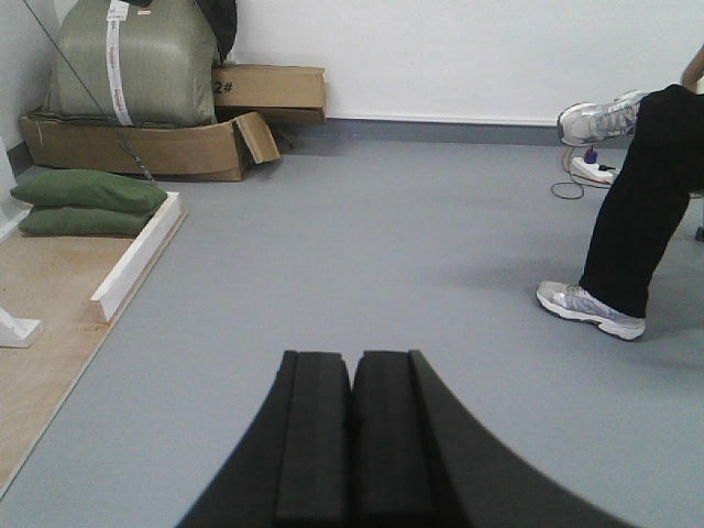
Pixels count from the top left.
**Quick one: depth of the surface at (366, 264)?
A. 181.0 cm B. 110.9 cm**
A. 181.0 cm

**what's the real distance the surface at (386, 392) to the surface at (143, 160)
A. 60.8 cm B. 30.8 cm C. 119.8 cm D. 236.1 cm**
D. 236.1 cm

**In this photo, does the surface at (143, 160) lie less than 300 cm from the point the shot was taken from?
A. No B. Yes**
B. Yes

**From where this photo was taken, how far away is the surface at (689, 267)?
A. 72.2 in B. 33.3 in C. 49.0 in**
A. 72.2 in

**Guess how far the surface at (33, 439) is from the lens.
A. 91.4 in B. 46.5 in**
B. 46.5 in

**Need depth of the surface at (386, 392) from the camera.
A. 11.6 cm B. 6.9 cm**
A. 11.6 cm

